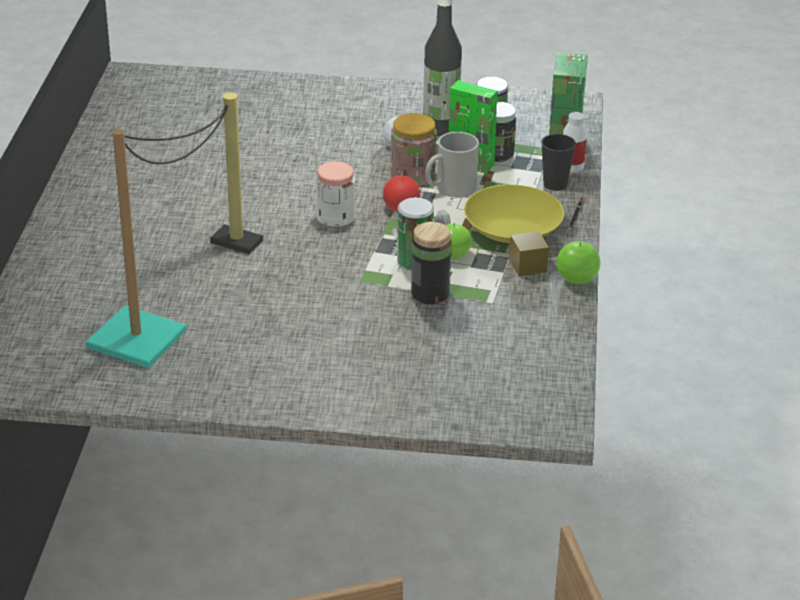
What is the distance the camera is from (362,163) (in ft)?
11.748

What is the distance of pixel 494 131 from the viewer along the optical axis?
3524mm

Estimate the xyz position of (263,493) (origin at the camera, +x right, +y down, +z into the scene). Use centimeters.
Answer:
(-29.3, 41.5, 381.8)

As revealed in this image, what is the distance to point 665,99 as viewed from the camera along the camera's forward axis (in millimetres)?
5258

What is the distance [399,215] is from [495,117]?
0.403m

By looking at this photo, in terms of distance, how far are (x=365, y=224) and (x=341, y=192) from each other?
9.4 cm

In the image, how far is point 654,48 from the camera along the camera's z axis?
18.117 ft

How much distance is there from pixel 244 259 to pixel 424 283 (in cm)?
36.3

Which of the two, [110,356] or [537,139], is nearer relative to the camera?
[110,356]

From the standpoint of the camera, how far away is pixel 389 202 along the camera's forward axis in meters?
3.401

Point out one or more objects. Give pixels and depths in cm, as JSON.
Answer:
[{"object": "block", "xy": [528, 253], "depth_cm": 323.8}, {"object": "cup", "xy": [557, 160], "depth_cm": 345.7}]

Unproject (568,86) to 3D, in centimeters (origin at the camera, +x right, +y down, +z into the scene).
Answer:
(33.4, -42.3, 353.1)

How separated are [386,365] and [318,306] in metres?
0.210

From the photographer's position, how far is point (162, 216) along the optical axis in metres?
3.411

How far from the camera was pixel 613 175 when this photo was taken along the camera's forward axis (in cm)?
490.3

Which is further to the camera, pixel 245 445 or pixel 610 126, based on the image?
pixel 610 126

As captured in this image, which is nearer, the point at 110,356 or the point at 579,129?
the point at 110,356

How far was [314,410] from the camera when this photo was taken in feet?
9.639
